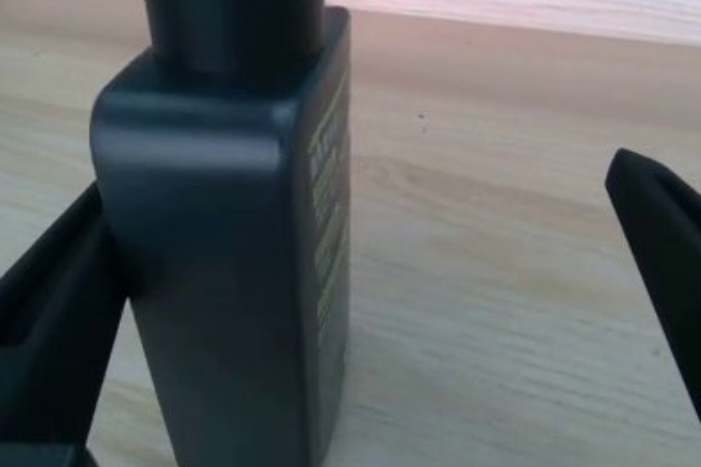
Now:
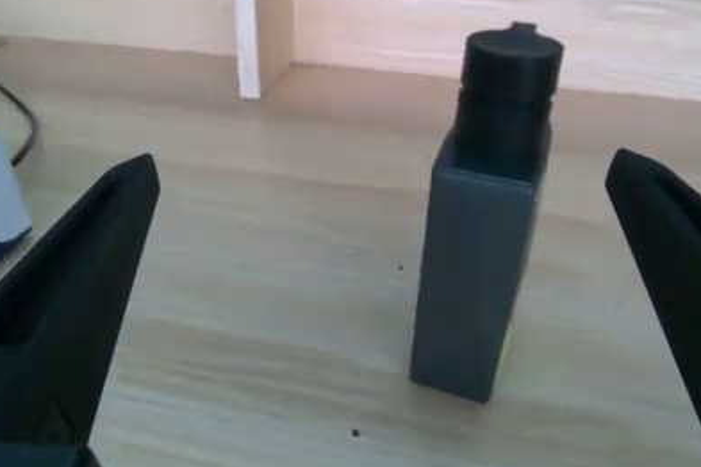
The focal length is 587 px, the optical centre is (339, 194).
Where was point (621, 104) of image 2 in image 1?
out of view
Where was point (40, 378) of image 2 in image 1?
on the gripper
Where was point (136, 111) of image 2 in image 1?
[86, 53]
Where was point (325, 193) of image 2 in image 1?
hidden
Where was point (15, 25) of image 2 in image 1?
out of view
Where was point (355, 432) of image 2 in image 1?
out of view
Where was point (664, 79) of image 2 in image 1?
out of view
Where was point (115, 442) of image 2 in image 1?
out of view
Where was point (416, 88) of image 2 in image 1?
[430, 35]
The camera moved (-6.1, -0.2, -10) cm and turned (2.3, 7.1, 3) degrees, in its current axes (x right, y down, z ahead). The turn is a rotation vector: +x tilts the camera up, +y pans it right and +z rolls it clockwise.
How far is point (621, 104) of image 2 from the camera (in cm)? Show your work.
Same point in image 1: out of view, so can't triangulate
Depth by eye: about 49.0 cm
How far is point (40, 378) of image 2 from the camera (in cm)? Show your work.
Same point in image 1: it moves with the camera, so can't triangulate
Depth by eye: about 7.3 cm
